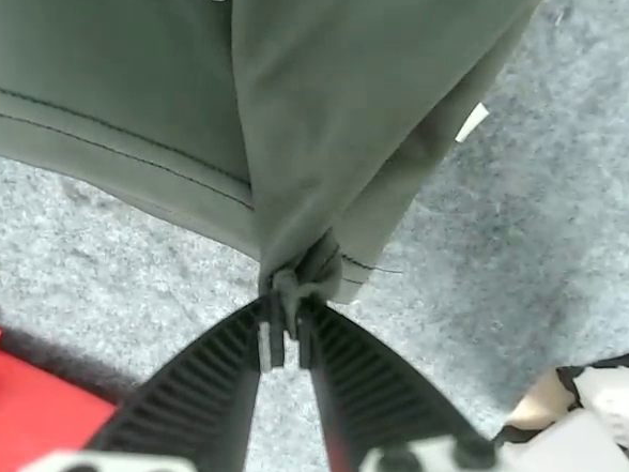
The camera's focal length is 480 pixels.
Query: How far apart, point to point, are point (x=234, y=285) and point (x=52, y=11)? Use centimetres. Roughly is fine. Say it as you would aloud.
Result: eleven centimetres
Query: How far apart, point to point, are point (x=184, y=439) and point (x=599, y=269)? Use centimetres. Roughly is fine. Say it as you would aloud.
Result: nineteen centimetres
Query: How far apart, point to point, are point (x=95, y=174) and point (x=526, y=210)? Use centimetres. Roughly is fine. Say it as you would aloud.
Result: sixteen centimetres
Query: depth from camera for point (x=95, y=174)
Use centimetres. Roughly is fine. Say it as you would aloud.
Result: sixteen centimetres
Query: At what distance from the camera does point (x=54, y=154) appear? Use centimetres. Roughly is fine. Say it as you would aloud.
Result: sixteen centimetres
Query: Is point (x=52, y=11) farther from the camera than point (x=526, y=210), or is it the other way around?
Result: point (x=526, y=210)
